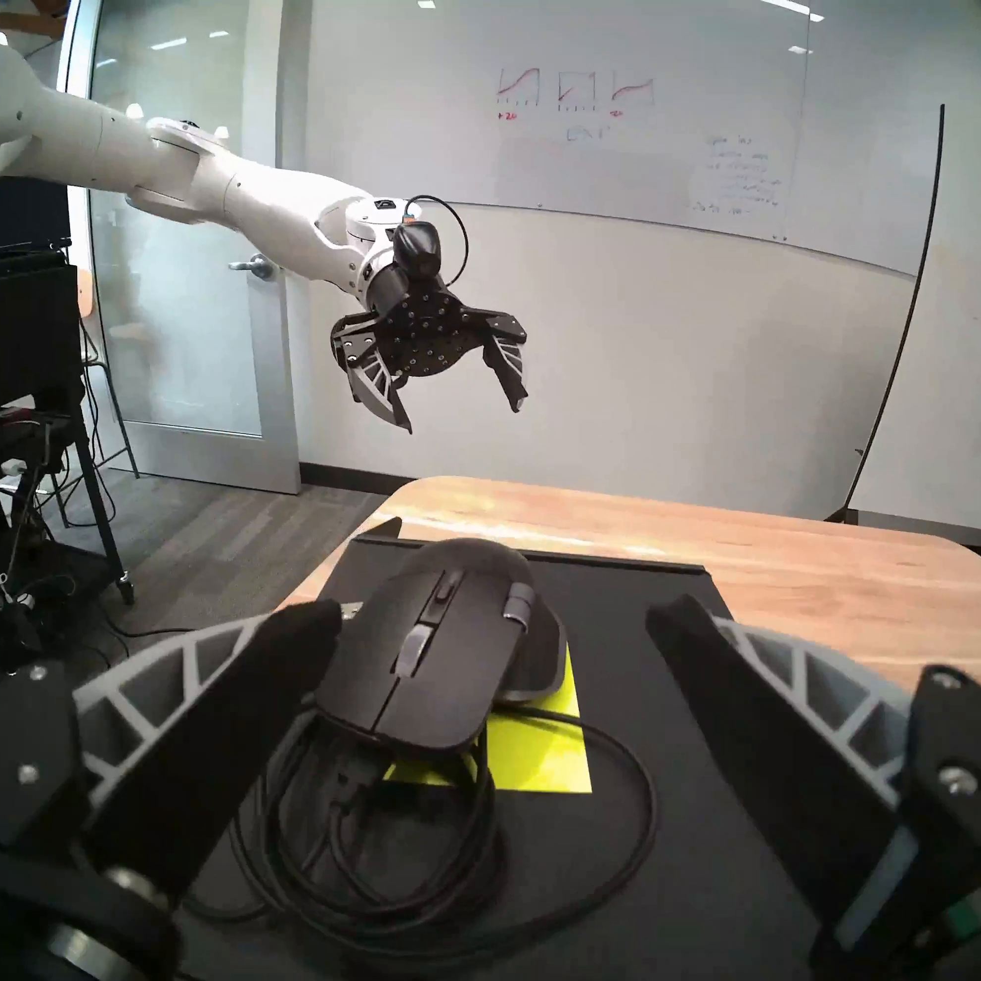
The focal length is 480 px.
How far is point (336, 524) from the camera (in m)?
1.975
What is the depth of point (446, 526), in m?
0.594
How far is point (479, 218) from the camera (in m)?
1.712
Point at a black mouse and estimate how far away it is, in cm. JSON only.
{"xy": [457, 635], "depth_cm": 15.3}
